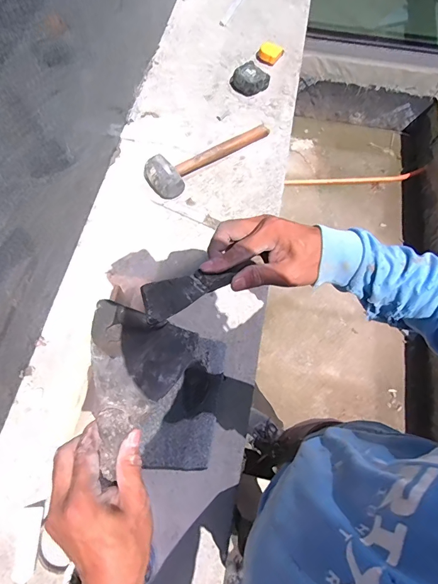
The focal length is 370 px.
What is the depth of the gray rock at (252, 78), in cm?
101.0
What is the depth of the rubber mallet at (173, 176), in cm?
88.2
